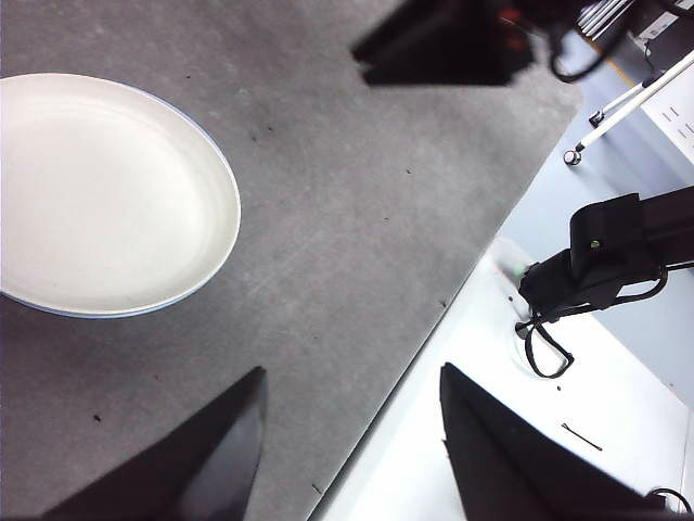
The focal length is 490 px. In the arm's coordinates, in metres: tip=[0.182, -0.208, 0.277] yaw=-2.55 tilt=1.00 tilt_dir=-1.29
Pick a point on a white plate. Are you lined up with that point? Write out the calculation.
White plate: pixel (121, 206)
Where the gripper would land, going straight down: (192, 504)
Gap right in the image ≈ -0.088 m
Gap up in the image ≈ 0.190 m
Image right, in the arm's axes = (cos(yaw), sin(yaw)) = (cos(-2.55), sin(-2.55)) = (-0.830, -0.558)
Image up, in the arm's axes = (-sin(yaw), cos(yaw)) = (0.558, -0.830)
Move = gap right * image right + gap up * image up = -0.088 * (-0.830, -0.558) + 0.190 * (0.558, -0.830) = (0.179, -0.109) m
New position = tip + move = (0.182, -0.208) + (0.179, -0.109) = (0.361, -0.317) m
Distance to move = sqrt(0.179^2 + (-0.109)^2) = 0.210 m
Lined up (within 0.02 m)? 0.210 >= 0.02, so no
